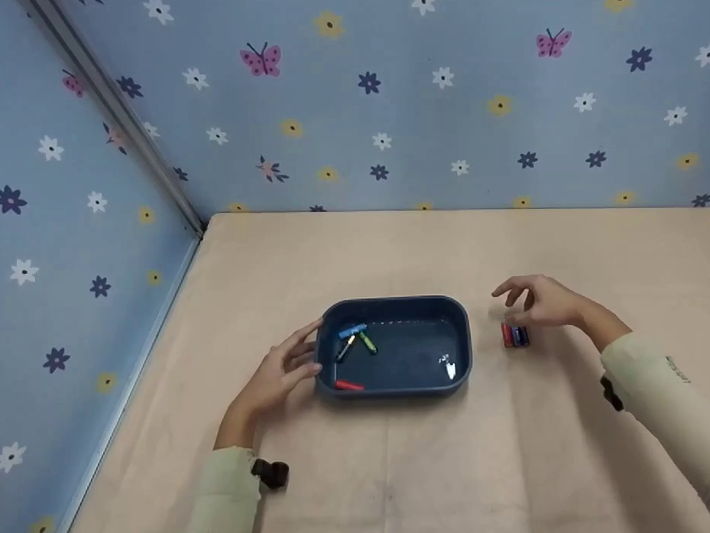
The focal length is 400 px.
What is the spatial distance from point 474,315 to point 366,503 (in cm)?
34.1

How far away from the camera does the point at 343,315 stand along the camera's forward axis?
73.4 centimetres

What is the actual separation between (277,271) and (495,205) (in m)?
0.474

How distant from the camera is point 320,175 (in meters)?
0.852

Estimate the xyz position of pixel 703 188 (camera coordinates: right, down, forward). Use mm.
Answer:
(718, -162, 730)

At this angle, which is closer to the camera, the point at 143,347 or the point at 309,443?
the point at 309,443

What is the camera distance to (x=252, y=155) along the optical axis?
84.2cm

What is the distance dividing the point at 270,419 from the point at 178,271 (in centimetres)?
44.2

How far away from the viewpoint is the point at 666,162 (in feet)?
2.306

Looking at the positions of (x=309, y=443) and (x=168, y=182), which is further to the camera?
(x=168, y=182)

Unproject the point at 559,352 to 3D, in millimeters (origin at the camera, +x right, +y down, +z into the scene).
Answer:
(342, 145, 629)

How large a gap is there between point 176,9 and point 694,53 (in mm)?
792

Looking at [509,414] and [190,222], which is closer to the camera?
[509,414]

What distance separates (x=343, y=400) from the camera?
653mm

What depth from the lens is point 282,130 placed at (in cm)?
78.9

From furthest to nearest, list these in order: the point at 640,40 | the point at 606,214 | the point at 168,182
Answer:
the point at 168,182
the point at 606,214
the point at 640,40

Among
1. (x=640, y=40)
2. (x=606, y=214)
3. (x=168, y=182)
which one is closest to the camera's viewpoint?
(x=640, y=40)

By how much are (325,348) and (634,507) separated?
1.678ft

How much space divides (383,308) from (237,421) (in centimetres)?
28.9

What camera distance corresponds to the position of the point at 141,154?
0.831 m

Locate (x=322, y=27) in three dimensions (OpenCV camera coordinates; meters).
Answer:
(-0.047, -0.367, 0.636)

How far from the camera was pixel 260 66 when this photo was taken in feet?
2.286

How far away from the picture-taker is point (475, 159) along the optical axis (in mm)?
769
